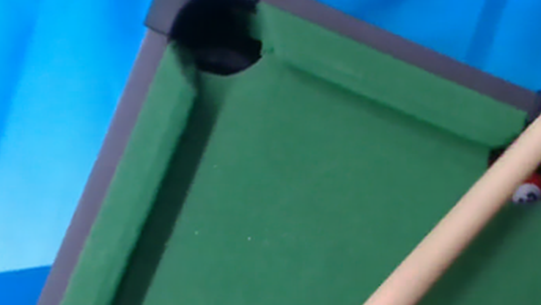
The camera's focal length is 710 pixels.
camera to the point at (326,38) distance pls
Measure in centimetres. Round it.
From the lens, the point at (326,38) is about 30 cm away.
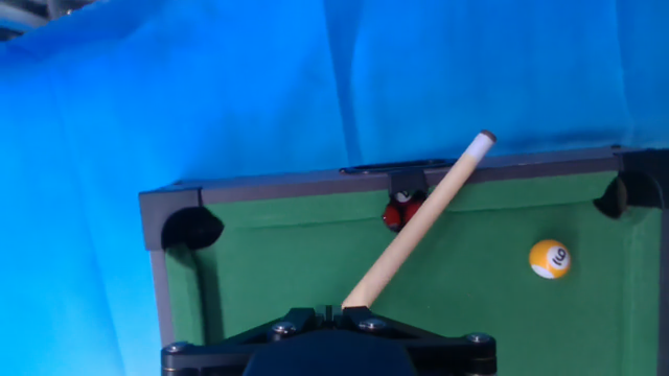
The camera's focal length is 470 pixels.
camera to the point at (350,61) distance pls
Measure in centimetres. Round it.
From the lens, the point at (350,61) is about 36 cm away.
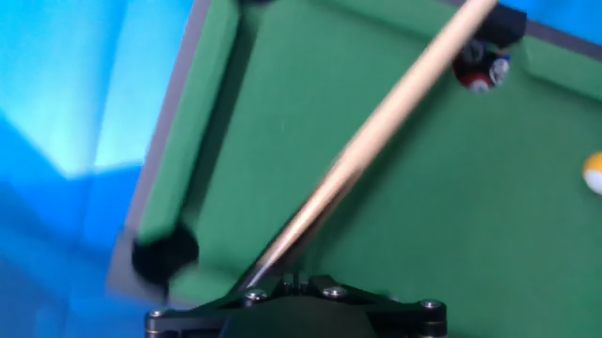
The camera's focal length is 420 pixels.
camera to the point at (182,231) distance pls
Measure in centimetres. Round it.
From the lens, the point at (182,231) is about 28 cm away.
